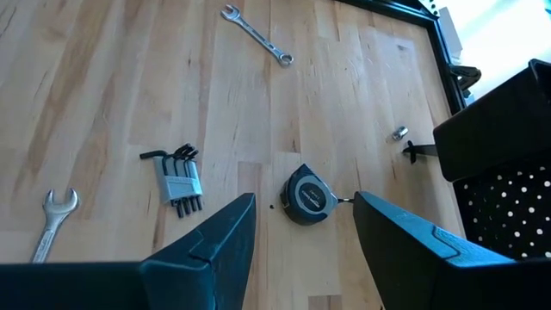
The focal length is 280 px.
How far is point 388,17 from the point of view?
0.583 m

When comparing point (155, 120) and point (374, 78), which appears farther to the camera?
point (374, 78)

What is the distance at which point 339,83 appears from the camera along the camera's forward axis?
18.31 inches

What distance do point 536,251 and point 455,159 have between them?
0.449 feet

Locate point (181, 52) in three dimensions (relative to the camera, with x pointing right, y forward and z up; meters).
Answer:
(-0.140, 0.390, 0.146)

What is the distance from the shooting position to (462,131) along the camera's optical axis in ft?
1.095

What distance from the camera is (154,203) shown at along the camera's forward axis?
1.006ft

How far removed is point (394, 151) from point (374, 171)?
0.189 feet

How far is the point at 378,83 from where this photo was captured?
1.621 ft

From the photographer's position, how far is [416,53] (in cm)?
56.5

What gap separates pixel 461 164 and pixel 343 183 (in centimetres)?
14.4

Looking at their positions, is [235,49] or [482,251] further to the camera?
[235,49]

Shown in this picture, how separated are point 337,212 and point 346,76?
23.8 centimetres

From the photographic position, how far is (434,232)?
0.070 m

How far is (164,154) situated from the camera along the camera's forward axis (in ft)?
1.067

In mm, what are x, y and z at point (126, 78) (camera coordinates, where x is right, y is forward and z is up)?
(-196, 350, 97)

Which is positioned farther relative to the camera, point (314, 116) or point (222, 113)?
point (314, 116)
